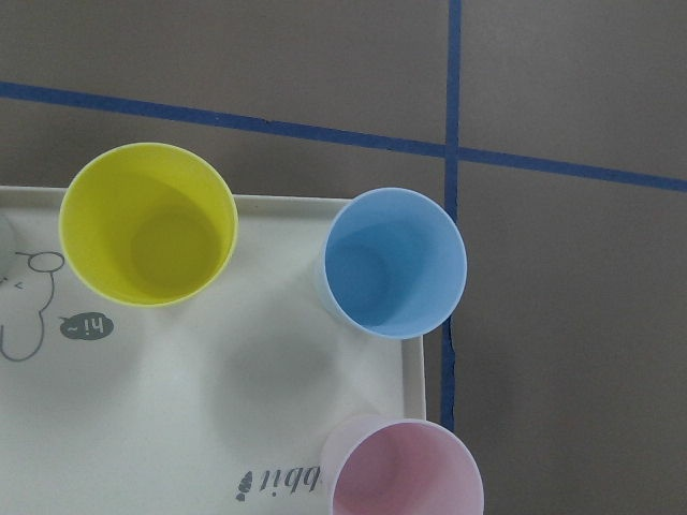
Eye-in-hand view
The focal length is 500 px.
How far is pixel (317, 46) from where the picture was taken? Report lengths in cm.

35.0

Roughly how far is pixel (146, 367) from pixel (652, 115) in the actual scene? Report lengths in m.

0.427

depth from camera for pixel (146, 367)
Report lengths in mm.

294

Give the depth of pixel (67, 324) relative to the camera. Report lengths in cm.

28.8

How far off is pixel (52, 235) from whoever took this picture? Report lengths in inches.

11.5

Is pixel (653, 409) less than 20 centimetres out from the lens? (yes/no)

No

